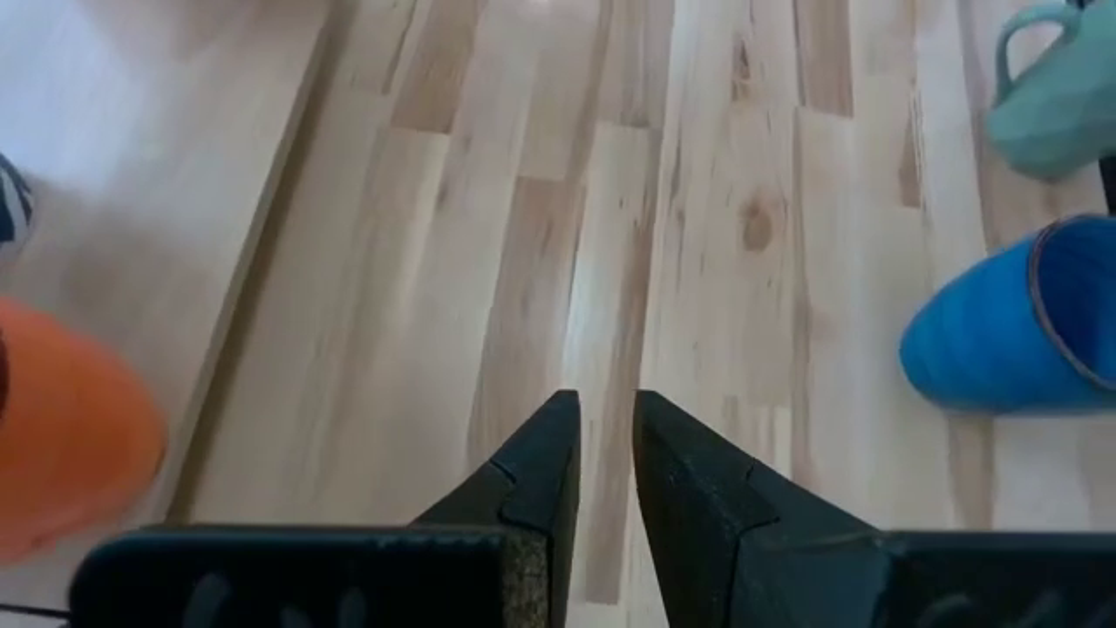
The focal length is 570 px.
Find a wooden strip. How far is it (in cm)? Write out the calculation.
Position in the image: (614, 250)
Edges: (563, 360), (638, 366)
Apparent size = sqrt((638 - 563)^2 + (366 - 360)^2) = 75 px
Real size: about 4.2 cm
Depth = focal length * real size / apparent size = 570 * 4.2 / 75 = 31.9 cm
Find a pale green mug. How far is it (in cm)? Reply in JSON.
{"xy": [1052, 119], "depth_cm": 35.0}
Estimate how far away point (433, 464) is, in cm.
28.6
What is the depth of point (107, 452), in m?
0.192
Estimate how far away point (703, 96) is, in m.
0.379
